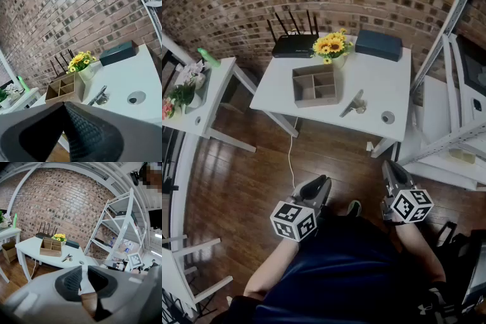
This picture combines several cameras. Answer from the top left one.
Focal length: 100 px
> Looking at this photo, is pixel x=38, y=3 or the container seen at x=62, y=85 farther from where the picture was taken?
pixel x=38, y=3
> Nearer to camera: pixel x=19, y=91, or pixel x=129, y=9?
pixel x=129, y=9
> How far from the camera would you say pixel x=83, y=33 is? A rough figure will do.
0.79m
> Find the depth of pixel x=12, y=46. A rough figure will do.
1.38m
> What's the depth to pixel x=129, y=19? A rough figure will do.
0.59m
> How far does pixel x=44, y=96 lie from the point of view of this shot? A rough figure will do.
0.80m
